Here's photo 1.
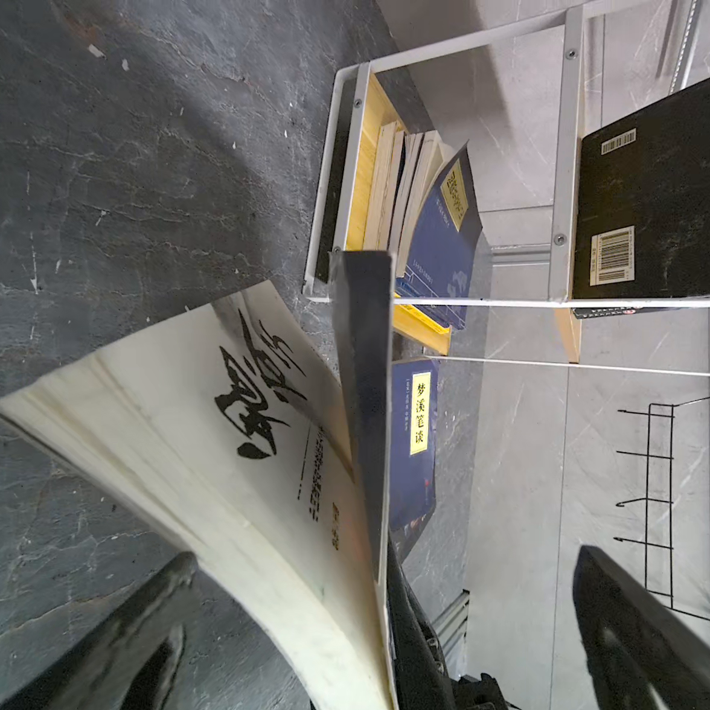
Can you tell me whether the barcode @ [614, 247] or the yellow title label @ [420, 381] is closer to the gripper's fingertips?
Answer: The barcode.
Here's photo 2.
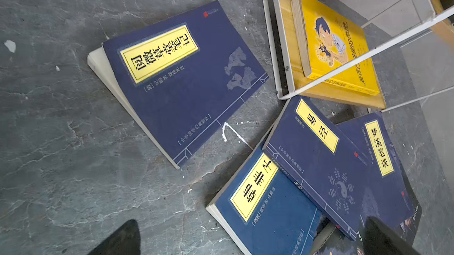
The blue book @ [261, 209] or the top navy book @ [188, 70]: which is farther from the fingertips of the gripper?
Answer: The top navy book.
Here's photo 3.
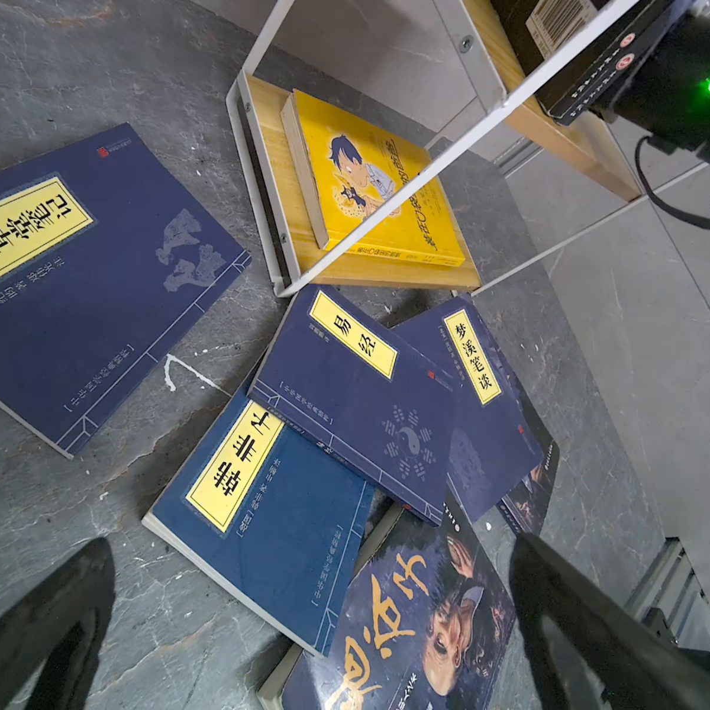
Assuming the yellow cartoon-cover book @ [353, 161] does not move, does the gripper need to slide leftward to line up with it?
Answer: No.
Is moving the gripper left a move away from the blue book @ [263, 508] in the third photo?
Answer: No.
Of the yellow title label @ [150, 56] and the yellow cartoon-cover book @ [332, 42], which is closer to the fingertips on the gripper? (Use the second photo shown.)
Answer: The yellow title label.
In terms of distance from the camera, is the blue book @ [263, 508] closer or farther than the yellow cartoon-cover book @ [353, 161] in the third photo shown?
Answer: Closer.
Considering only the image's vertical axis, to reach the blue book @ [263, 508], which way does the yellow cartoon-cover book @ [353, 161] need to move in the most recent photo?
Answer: Down.
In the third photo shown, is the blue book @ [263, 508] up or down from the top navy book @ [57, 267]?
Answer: Down.
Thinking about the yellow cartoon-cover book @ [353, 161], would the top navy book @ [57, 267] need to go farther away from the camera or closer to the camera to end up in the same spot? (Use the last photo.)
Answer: Farther.
